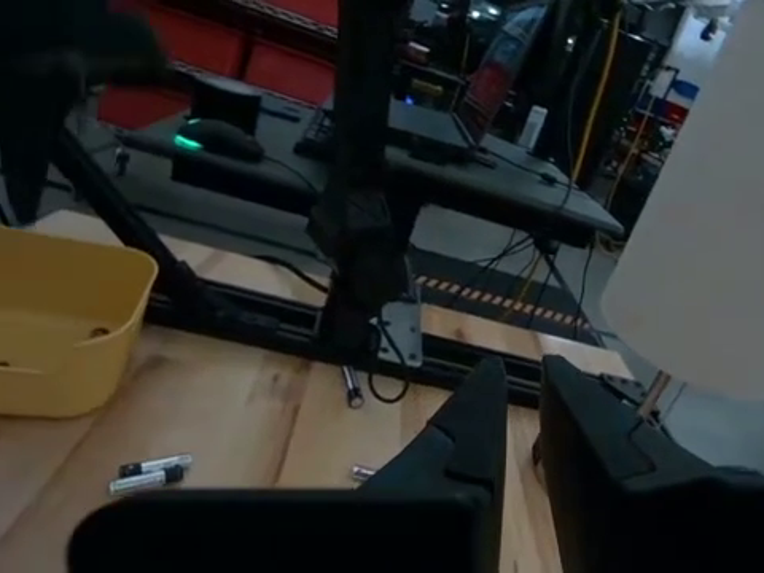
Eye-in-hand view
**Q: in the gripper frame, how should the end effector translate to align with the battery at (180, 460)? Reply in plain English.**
20.7 centimetres left and 18.6 centimetres down to line up with the battery at (180, 460).

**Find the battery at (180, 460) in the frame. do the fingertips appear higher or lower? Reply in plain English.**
In the frame, the fingertips appear higher than the battery at (180, 460).

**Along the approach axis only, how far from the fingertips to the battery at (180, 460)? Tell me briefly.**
Something like 20.1 centimetres.

